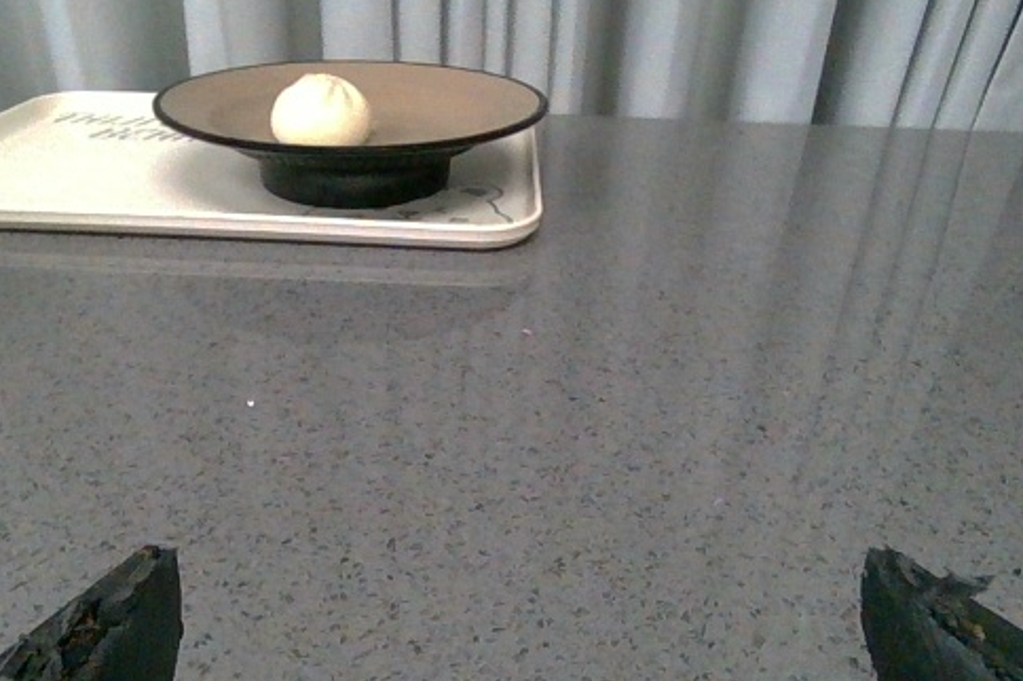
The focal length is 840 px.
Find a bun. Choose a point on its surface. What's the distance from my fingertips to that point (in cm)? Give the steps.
Where the fingertips would meet: at (500, 574), depth ≈ 10.0 cm
Bun: at (322, 108), depth ≈ 45.9 cm
Ahead = object depth − fingertip depth = 45.9 − 10.0 = 35.9 cm
Right of the fingertips ≈ -6.9 cm
Down from the fingertips ≈ -17.3 cm
Total distance = √(ahead² + right² + down²) = √(35.9² + (-6.9)² + (-17.3)²) = 40.4 cm
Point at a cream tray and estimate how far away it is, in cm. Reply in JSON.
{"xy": [13, 174], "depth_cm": 51.8}
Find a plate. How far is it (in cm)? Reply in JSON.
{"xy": [455, 102], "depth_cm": 54.6}
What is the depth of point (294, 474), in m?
0.263
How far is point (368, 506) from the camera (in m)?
0.250
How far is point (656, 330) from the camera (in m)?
0.357
